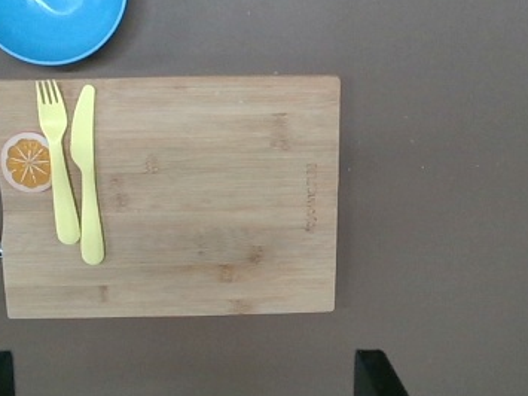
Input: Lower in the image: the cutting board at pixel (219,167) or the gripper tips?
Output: the gripper tips
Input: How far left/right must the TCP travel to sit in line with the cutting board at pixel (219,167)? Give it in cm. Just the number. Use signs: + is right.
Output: 0.7
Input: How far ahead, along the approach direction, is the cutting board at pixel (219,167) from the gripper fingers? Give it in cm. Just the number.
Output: 39.0
